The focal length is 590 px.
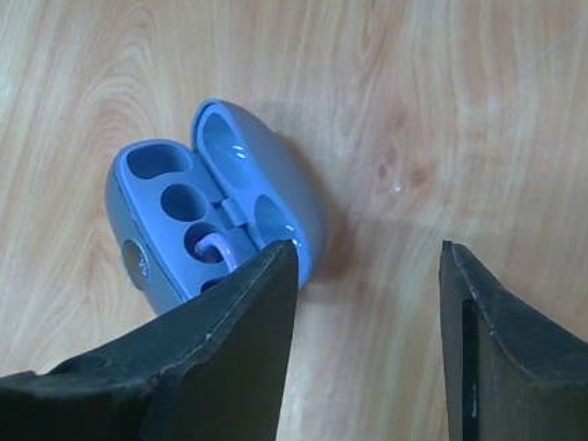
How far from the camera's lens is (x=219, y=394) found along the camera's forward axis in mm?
86

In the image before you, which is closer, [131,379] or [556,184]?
[131,379]

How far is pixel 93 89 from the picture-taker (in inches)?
8.82

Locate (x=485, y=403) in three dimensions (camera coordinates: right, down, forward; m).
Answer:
(0.019, 0.019, 0.058)

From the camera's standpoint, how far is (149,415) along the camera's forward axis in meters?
0.06

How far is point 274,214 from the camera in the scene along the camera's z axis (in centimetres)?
16.4

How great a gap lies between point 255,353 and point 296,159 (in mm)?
93

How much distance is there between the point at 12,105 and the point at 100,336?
9.8 cm

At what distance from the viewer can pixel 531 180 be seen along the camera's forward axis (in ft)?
0.52

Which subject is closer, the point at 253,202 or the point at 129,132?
the point at 253,202

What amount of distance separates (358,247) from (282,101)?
0.06 m

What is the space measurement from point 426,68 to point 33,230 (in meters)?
0.15

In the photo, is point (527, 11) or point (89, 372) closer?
point (89, 372)

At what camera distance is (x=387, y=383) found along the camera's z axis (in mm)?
169

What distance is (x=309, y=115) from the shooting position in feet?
0.62

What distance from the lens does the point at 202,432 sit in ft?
0.26

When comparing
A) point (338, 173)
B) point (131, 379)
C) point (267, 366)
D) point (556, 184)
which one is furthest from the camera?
point (338, 173)

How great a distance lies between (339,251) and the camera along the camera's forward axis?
0.586 feet

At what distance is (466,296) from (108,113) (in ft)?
0.53

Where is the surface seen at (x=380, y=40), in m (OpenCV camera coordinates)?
(0.028, -0.057, 0.181)

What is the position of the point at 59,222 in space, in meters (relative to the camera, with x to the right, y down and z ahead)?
(-0.082, 0.000, 0.223)

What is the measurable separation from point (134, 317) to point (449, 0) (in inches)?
5.72

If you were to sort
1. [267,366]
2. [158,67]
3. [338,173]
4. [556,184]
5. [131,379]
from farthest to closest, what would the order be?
[158,67] > [338,173] > [556,184] > [267,366] > [131,379]
